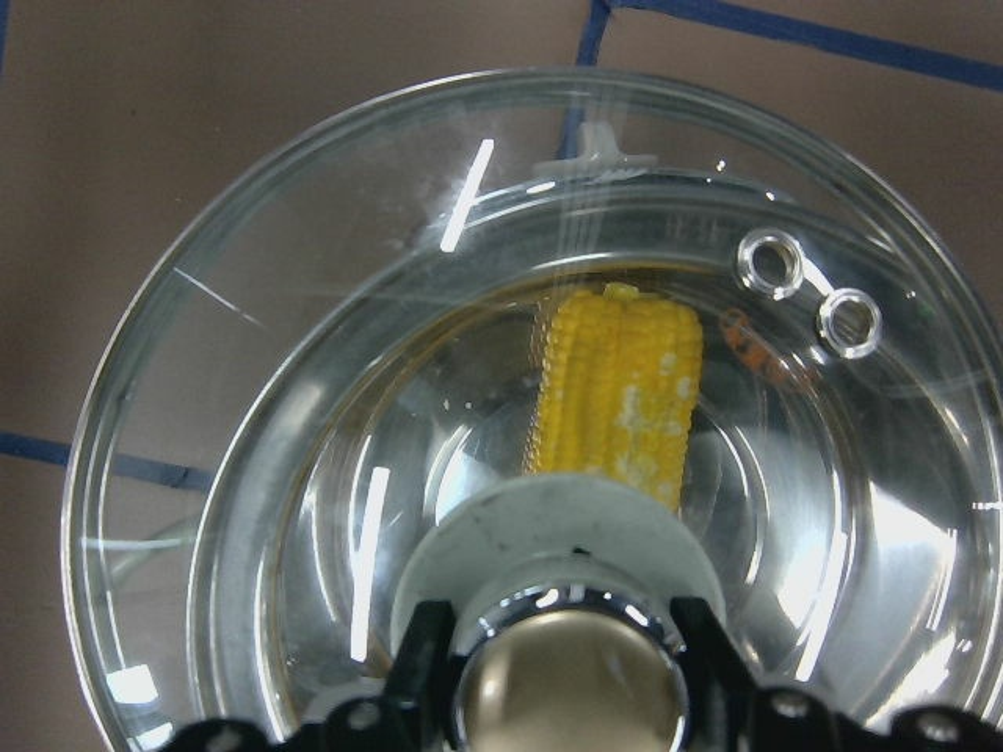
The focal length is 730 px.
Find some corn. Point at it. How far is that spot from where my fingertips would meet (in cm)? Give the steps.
Where the fingertips would meet: at (558, 638), depth ≈ 16.0 cm
Corn: at (624, 348), depth ≈ 22.3 cm
Forward = object depth - fingertip depth = 22.3 - 16.0 = 6.3 cm
Right of the fingertips ≈ 2.5 cm
Down from the fingertips ≈ -6.6 cm
Total distance = √(forward² + right² + down²) = √(6.3² + 2.5² + (-6.6)²) = 9.5 cm
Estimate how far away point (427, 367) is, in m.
0.26
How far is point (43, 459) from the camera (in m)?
0.32
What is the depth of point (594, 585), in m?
0.13
